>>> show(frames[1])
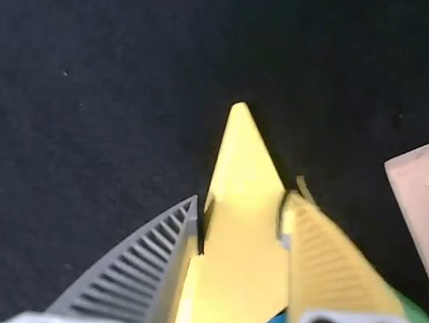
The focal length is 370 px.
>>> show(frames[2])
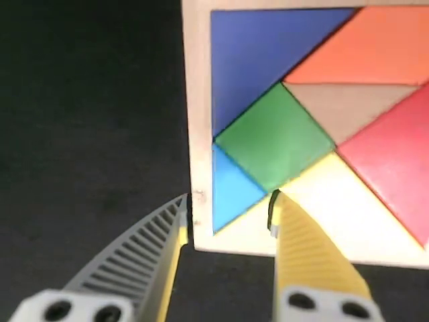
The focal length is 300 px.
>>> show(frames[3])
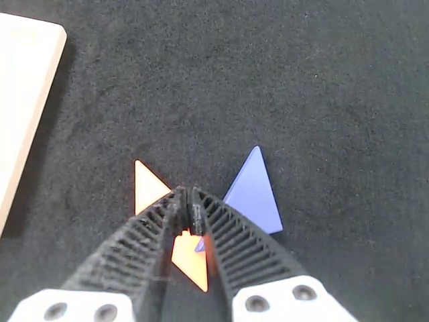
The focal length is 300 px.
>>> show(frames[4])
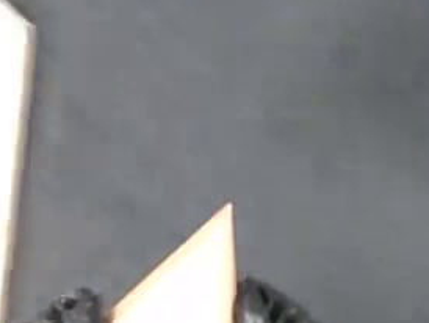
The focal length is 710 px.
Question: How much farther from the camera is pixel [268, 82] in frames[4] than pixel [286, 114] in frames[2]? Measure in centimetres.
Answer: 6

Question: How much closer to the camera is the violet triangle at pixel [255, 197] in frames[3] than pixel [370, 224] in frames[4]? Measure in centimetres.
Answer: 4

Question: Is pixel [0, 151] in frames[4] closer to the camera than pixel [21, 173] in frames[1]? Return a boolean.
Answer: false

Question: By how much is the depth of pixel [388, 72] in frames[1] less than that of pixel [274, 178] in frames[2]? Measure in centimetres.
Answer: 4

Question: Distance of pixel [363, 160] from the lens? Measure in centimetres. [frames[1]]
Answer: 11

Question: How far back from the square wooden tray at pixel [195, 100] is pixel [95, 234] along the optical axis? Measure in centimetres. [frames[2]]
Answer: 4

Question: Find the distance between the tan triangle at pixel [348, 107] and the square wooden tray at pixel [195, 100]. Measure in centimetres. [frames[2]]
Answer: 6

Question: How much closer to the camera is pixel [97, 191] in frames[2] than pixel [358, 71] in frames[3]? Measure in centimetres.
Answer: 5

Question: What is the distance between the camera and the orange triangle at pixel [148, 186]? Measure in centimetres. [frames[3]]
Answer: 17

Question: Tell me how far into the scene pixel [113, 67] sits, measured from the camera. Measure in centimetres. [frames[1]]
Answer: 11

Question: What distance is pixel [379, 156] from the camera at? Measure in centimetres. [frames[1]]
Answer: 11

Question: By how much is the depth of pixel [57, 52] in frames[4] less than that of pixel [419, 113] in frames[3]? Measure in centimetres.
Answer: 3

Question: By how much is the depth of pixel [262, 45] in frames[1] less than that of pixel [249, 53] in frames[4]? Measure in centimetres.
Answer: 8

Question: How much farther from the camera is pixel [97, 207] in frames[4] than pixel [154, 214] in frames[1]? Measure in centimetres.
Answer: 7

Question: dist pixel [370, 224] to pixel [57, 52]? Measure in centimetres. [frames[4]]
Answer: 10

